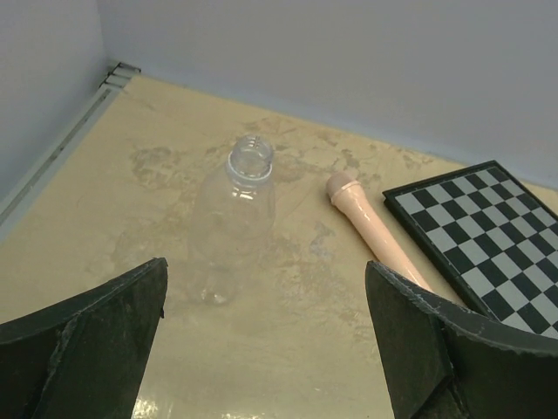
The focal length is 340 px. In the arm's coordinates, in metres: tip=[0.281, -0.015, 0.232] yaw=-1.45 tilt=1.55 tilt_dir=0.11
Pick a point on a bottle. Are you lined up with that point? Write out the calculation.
Bottle: pixel (221, 271)
Going straight down, the gripper lands at: (219, 392)
Gap right in the picture ≈ -0.012 m
Gap up in the picture ≈ 0.126 m
Picture right, in the arm's axes = (cos(yaw), sin(yaw)) = (cos(-1.45), sin(-1.45)) = (0.121, -0.993)
Picture up, in the arm's axes = (-sin(yaw), cos(yaw)) = (0.993, 0.121)
Move = gap right × picture right + gap up × picture up = -0.012 × (0.121, -0.993) + 0.126 × (0.993, 0.121) = (0.124, 0.027) m
New position = tip + move = (0.281, -0.015) + (0.124, 0.027) = (0.405, 0.012) m
Distance to move = √(0.124² + 0.027²) = 0.127 m
Lined up (within 0.02 m)? 0.127 ≥ 0.02, so no
